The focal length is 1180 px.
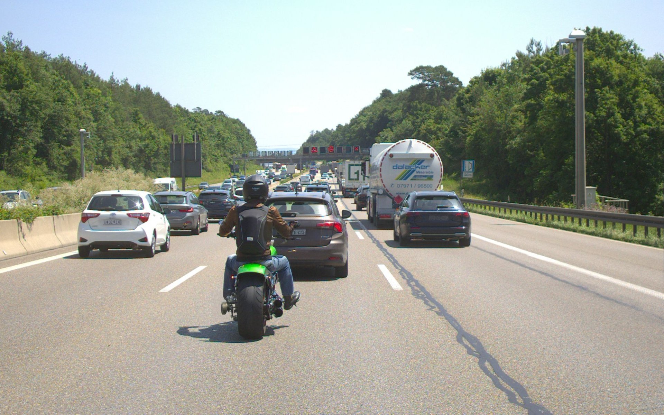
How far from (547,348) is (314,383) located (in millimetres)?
3108

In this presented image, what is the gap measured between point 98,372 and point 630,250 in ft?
73.1

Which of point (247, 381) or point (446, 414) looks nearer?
point (446, 414)

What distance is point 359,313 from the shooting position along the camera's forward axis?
1466 cm

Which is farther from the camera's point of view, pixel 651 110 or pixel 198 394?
pixel 651 110

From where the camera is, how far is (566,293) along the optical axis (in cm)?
1723

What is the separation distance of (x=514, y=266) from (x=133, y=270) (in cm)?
747

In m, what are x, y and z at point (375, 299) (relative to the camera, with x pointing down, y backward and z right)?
(1.33, -16.51, 0.63)

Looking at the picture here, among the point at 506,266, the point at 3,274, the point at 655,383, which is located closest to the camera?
the point at 655,383

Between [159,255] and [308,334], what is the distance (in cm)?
1407

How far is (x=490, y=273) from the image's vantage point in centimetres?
2159

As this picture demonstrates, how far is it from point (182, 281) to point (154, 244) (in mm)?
6391

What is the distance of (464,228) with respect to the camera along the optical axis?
30345 millimetres

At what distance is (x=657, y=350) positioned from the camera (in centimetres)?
1119

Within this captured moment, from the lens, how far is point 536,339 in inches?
475

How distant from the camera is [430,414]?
26.4ft

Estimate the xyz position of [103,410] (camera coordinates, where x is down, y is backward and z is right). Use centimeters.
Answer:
(141, -813, -155)

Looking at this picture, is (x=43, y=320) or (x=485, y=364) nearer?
(x=485, y=364)

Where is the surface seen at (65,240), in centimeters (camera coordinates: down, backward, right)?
(94, -3003, -670)

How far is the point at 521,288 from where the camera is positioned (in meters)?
18.3

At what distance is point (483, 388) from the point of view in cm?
904

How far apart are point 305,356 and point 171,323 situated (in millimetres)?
2976

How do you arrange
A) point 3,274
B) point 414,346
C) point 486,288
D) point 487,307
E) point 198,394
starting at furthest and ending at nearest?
point 3,274, point 486,288, point 487,307, point 414,346, point 198,394
